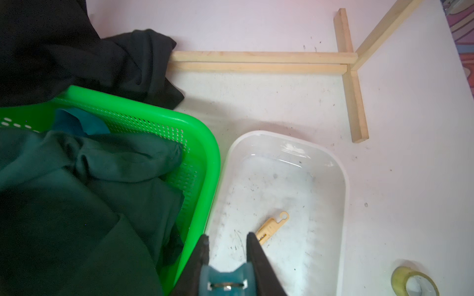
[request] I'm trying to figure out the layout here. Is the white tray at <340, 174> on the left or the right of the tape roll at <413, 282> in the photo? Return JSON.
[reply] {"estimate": "left"}
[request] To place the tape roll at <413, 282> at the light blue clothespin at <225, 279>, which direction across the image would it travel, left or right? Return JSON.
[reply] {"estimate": "left"}
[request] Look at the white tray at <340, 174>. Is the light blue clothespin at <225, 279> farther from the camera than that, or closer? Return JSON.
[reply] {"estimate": "closer"}
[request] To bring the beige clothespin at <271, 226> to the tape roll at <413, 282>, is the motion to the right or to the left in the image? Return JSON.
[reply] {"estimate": "right"}
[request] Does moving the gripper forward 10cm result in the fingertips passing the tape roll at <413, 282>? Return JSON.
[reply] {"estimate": true}
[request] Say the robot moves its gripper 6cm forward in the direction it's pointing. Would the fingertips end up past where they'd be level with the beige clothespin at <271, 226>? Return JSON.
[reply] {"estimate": false}
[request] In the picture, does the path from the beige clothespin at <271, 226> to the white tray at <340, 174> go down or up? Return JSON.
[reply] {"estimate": "up"}
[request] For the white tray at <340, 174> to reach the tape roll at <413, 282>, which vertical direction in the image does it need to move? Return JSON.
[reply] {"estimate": "down"}
